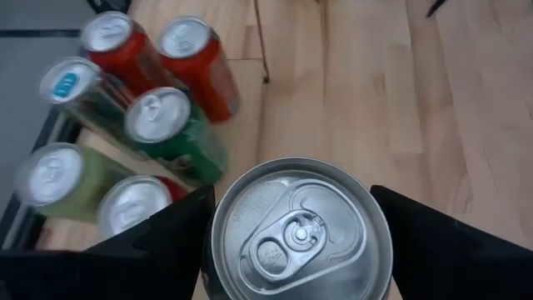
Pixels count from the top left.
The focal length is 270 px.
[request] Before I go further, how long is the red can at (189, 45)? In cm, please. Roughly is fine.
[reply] 11 centimeters.
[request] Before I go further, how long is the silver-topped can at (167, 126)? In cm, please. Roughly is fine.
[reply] 11 centimeters.
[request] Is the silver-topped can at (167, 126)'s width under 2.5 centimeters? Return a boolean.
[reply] False
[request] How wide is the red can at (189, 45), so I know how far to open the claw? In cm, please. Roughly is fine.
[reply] 5 centimeters.
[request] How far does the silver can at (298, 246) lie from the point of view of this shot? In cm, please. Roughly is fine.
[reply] 8 centimeters.
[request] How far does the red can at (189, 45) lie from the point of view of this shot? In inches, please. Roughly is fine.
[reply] 10 inches.
